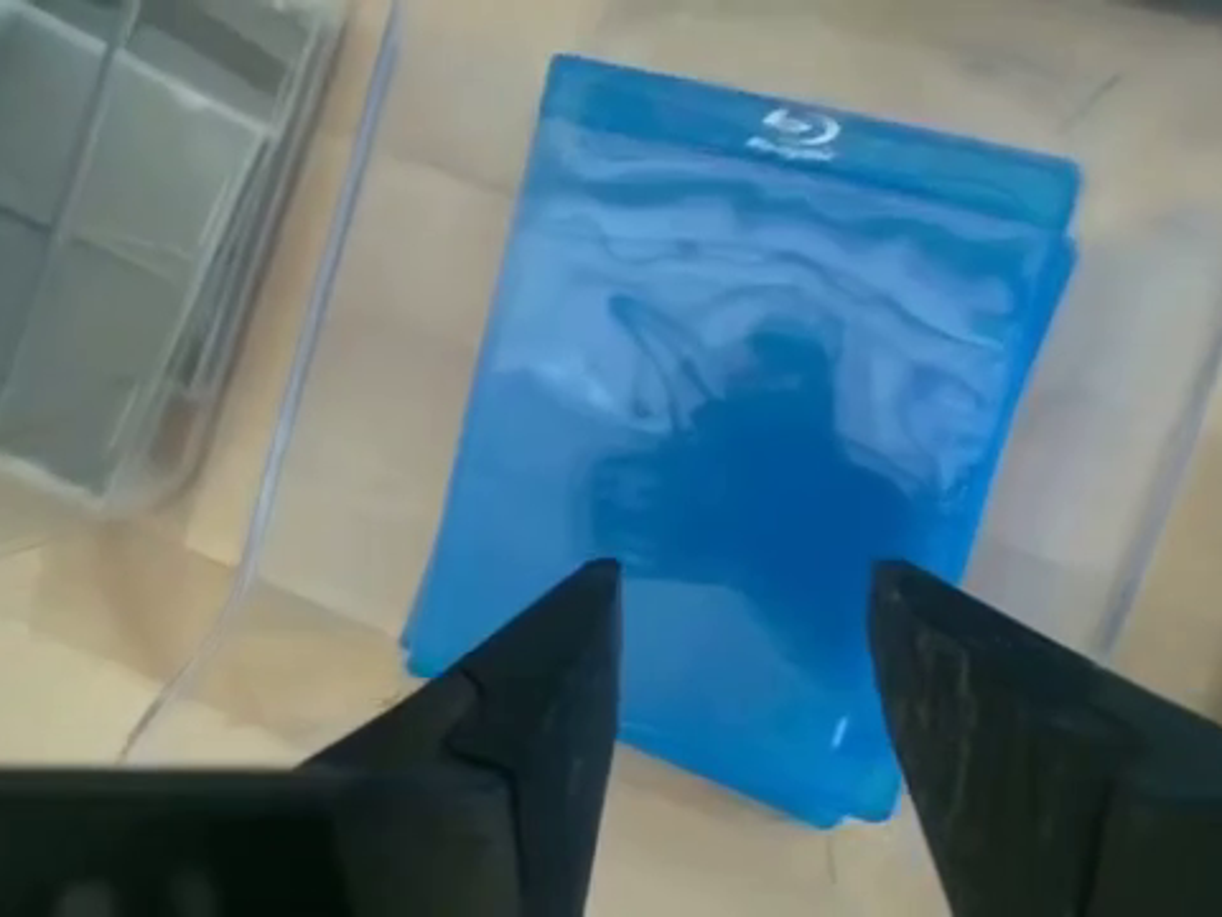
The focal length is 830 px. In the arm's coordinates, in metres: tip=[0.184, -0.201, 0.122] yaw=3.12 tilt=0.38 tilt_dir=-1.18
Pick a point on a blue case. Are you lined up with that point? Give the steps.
Blue case: pixel (790, 263)
Where the gripper would land: (762, 529)
Offset right in the picture ≈ 0.007 m
Offset up in the picture ≈ 0.065 m
Picture right, in the arm's axes = (cos(yaw), sin(yaw)) = (cos(3.12), sin(3.12)) = (-1.000, 0.022)
Picture up, in the arm's axes = (-sin(yaw), cos(yaw)) = (-0.022, -1.000)
Move = offset right * picture right + offset up * picture up = 0.007 * (-1.000, 0.022) + 0.065 * (-0.022, -1.000) = (-0.008, -0.065) m
New position = tip + move = (0.184, -0.201) + (-0.008, -0.065) = (0.176, -0.266) m
Length of the move = sqrt((-0.008)^2 + (-0.065)^2) = 0.065 m
Lined up (within 0.02 m)? 0.065 >= 0.02, so no
